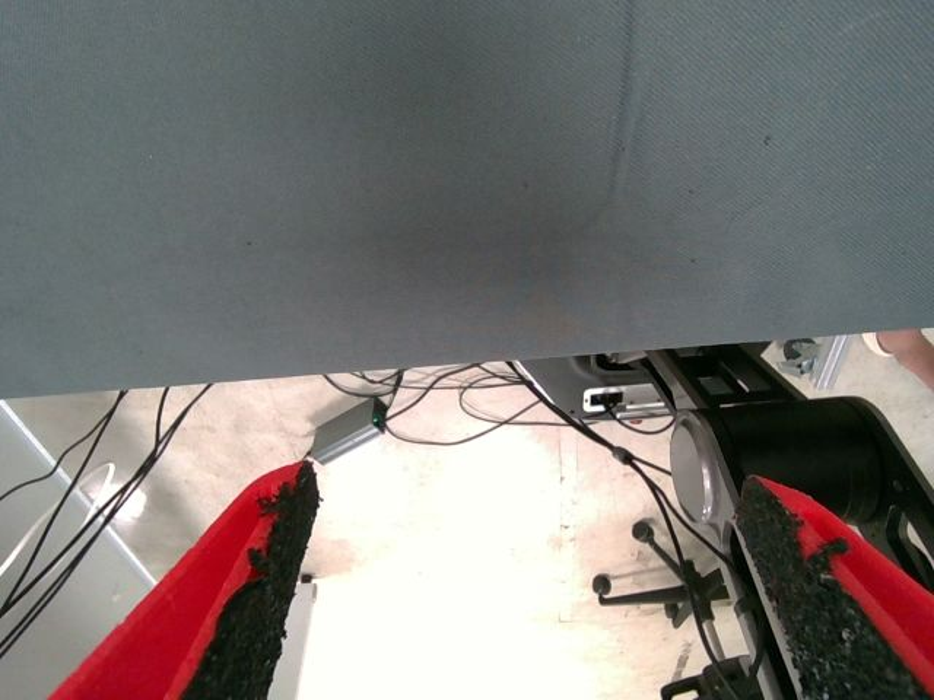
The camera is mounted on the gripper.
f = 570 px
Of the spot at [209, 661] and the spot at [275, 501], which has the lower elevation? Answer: The spot at [275, 501].
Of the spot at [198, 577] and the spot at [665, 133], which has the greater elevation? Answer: The spot at [198, 577].
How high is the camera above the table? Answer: 0.178 metres.
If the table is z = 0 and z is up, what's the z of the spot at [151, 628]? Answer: 0.147 metres.
